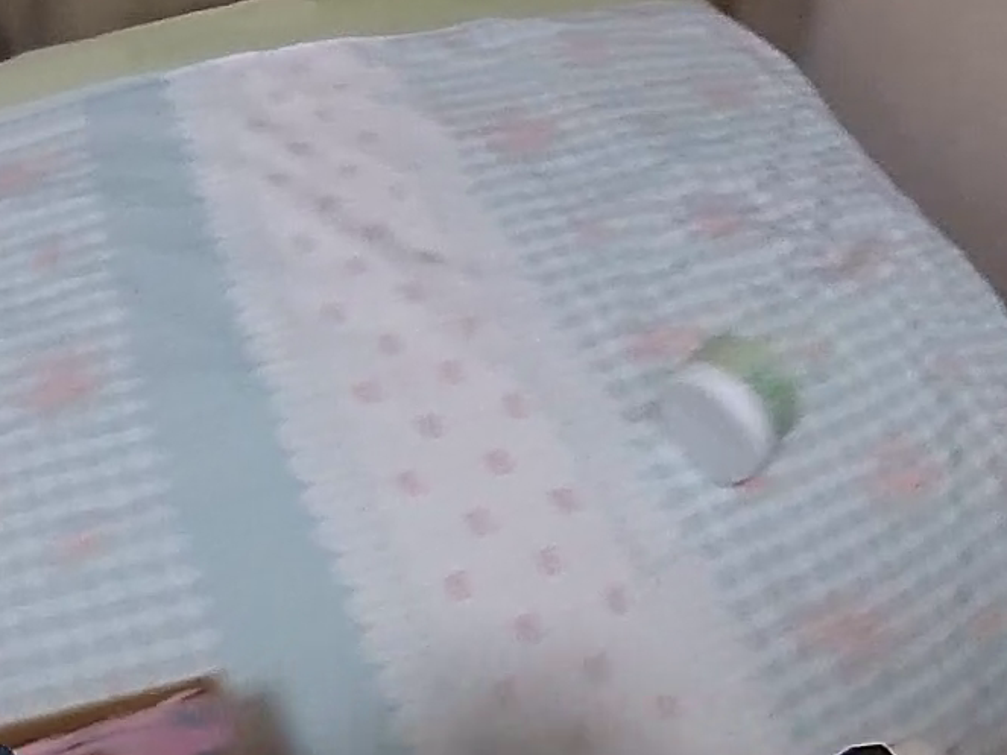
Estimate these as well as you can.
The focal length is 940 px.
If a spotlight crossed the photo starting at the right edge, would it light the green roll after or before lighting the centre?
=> before
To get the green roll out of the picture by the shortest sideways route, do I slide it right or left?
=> right
